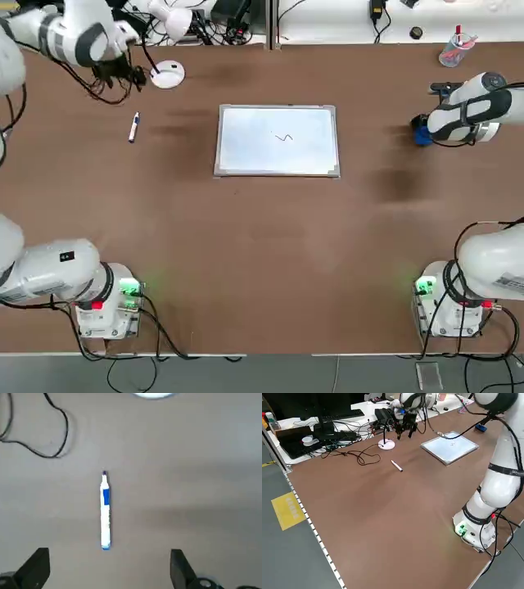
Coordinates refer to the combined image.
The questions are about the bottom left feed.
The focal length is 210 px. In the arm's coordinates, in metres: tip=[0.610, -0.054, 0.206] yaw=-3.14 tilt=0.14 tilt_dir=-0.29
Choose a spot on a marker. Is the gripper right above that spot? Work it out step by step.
Marker: pixel (106, 519)
Going straight down, the gripper lands at: (134, 504)
Gap right in the picture ≈ -0.049 m
Gap up in the picture ≈ -0.026 m
Picture right, in the arm's axes = (cos(yaw), sin(yaw)) = (cos(-3.14), sin(-3.14)) = (-1.000, -0.002)
Picture up, in the arm's axes = (-sin(yaw), cos(yaw)) = (0.002, -1.000)
Move = gap right × picture right + gap up × picture up = -0.049 × (-1.000, -0.002) + (-0.026) × (0.002, -1.000) = (0.049, 0.026) m
Target = tip + move = (0.610, -0.054) + (0.049, 0.026) = (0.659, -0.028) m
Distance to move = √(0.049² + 0.026²) = 0.055 m
Lined up (within 0.02 m)? 0.055 ≥ 0.02, so no
